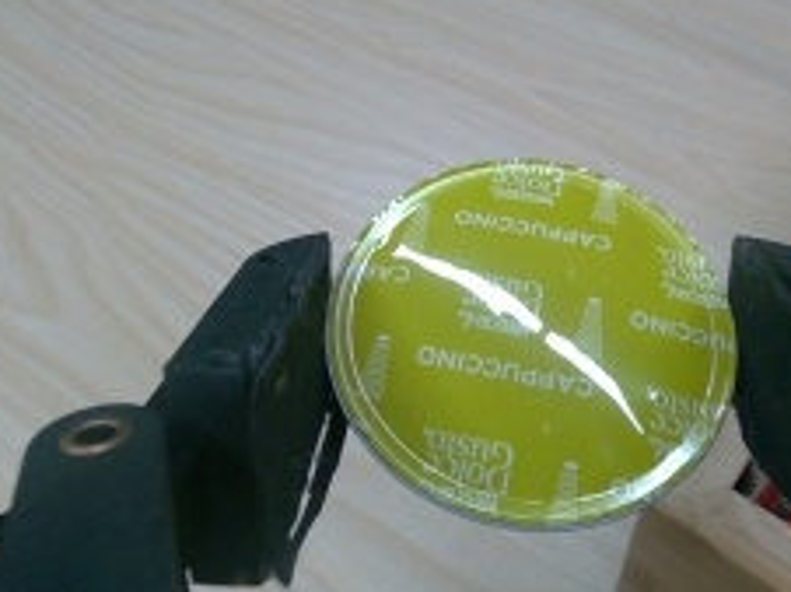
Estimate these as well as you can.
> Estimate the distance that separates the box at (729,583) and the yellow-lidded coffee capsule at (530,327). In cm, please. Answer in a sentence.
The actual distance between the box at (729,583) and the yellow-lidded coffee capsule at (530,327) is close to 9 cm.
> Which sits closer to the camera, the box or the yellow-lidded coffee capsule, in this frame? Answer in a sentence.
The nearer to the camera, of the box and the yellow-lidded coffee capsule, is the yellow-lidded coffee capsule.
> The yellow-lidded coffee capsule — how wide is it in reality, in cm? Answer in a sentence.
The span of the yellow-lidded coffee capsule from edge to edge is 5 cm.
